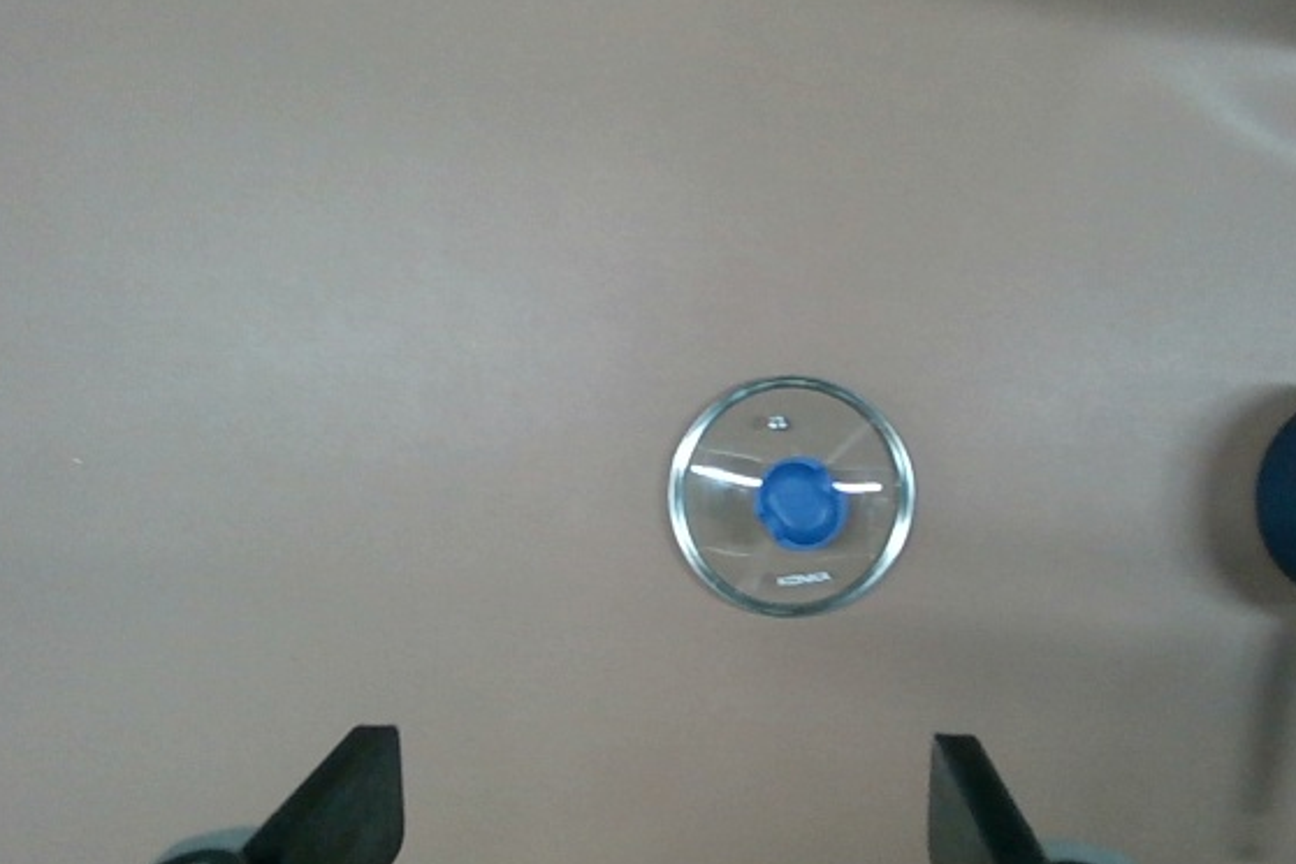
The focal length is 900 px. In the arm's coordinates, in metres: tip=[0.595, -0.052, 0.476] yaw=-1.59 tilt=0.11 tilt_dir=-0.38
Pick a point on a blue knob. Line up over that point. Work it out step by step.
Blue knob: at (801, 506)
Spot straight below the gripper: (685, 544)
Error right in the picture: about 0.077 m
Error up in the picture: about 0.028 m
Picture right, in the arm's axes = (cos(yaw), sin(yaw)) = (cos(-1.59), sin(-1.59)) = (-0.019, -1.000)
Picture up, in the arm's axes = (-sin(yaw), cos(yaw)) = (1.000, -0.019)
Move = error right * picture right + error up * picture up = 0.077 * (-0.019, -1.000) + 0.028 * (1.000, -0.019) = (0.027, -0.078) m
Target = tip + move = (0.595, -0.052) + (0.027, -0.078) = (0.622, -0.130) m
Length of the move = sqrt(0.027^2 + (-0.078)^2) = 0.083 m
Already lined up (within 0.02 m)? 0.083 >= 0.02, so no
